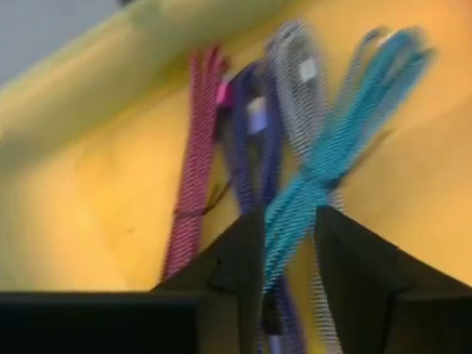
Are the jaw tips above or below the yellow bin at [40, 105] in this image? Below.
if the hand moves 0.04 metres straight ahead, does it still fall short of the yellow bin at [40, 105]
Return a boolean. True
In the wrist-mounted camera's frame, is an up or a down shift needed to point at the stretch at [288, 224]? Down.
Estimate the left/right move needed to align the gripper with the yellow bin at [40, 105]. 0.111 metres left.
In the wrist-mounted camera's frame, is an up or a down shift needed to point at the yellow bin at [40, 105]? Up.
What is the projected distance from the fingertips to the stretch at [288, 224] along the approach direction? 0.037 metres.
